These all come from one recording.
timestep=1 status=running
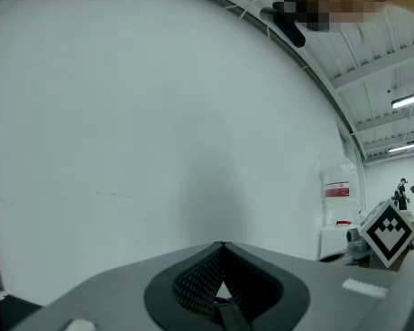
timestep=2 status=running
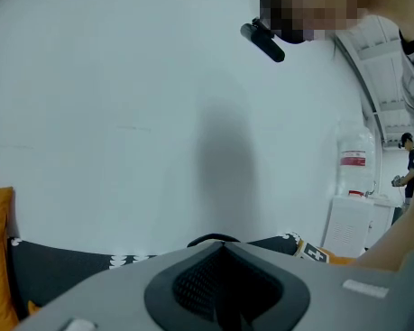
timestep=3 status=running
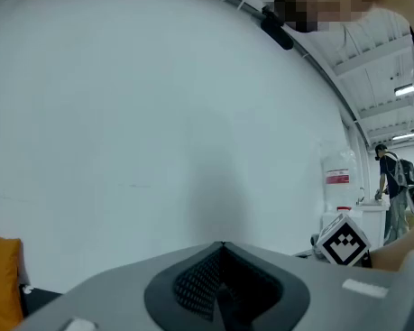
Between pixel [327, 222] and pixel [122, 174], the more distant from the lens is pixel [327, 222].
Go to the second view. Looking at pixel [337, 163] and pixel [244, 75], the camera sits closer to pixel [244, 75].
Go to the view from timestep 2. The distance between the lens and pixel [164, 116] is 37.0 cm.
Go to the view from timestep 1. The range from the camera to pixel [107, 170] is 31.0 cm.
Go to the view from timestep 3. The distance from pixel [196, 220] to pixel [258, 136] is 45.4 cm.
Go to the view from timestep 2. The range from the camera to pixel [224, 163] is 42.7 cm.
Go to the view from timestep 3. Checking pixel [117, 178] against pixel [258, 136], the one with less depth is pixel [117, 178].
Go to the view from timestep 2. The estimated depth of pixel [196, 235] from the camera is 39.5 cm.
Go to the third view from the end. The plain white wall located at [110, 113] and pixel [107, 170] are 16.5 cm apart.
